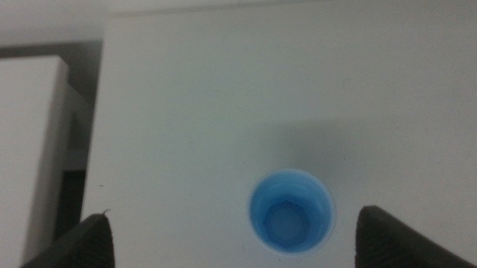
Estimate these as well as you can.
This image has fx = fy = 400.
**How far does the hand need to go straight ahead to be even with the cup located at (291, 211), in m? No need to be exact. Just the number.**
0.24

**How far left or right should I steer the arm to line up with the cup located at (291, 211), in m? No need to be exact.**
0.07 right

